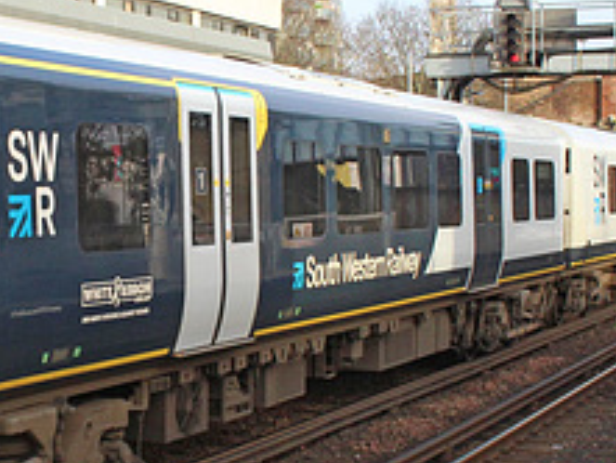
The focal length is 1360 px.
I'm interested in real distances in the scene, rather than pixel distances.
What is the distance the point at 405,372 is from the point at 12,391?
29.5ft

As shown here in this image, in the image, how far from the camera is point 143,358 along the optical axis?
8870mm

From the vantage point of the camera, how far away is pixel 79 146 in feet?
26.1

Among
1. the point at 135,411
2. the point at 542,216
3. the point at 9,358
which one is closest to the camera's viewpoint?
the point at 9,358

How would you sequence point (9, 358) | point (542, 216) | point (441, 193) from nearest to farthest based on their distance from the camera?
1. point (9, 358)
2. point (441, 193)
3. point (542, 216)

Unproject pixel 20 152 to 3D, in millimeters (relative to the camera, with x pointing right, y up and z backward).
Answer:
(-1590, 444, -7434)

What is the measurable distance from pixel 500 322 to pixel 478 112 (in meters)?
2.65

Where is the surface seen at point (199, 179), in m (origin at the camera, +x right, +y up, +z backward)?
(-0.75, 0.36, -9.35)

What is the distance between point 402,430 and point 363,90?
330 centimetres

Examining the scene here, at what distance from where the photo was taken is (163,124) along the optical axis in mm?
8878

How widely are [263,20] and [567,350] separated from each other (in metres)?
21.3

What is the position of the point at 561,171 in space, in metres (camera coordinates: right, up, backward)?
(3.37, 0.80, -18.96)

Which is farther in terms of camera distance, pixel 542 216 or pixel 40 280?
pixel 542 216

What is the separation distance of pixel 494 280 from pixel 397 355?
260cm

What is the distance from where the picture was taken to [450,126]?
14673mm

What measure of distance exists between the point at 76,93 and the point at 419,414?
6199 mm

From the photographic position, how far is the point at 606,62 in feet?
105

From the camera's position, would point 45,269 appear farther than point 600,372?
No

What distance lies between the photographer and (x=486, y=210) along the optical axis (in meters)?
15.7

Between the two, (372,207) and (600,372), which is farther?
(600,372)

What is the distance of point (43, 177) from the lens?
761cm

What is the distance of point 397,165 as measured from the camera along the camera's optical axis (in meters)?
13.0

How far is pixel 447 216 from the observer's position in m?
14.4
